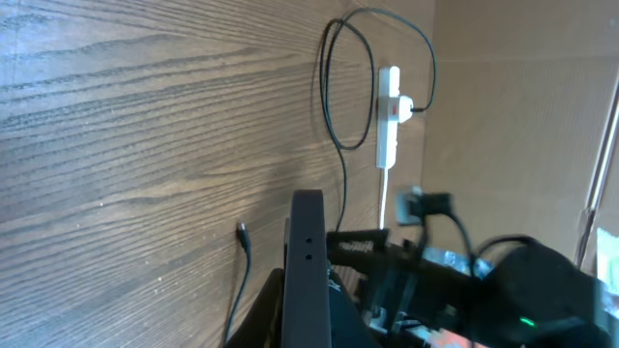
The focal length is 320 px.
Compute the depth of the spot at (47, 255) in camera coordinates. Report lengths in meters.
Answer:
0.202 m
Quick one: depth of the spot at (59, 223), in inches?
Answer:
8.0 in
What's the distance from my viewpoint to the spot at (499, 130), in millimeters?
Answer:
866 mm
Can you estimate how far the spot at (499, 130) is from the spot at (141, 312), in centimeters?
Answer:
93.0 cm
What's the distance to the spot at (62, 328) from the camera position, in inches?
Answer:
8.4 in
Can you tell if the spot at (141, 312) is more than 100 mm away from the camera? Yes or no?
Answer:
yes
